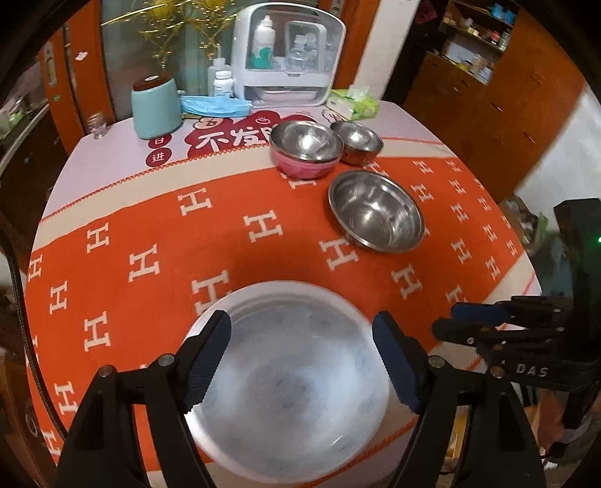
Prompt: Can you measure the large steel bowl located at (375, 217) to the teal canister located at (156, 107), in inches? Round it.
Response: About 19 inches apart.

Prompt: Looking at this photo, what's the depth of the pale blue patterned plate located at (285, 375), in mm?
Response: That's 208 millimeters.

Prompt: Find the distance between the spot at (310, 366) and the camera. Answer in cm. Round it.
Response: About 22 centimeters from the camera.

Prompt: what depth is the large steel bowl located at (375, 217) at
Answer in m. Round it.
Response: Somewhere near 0.35 meters.

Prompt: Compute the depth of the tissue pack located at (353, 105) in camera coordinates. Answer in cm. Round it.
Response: The depth is 50 centimeters.

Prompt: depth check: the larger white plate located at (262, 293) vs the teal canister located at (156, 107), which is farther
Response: I think the teal canister.

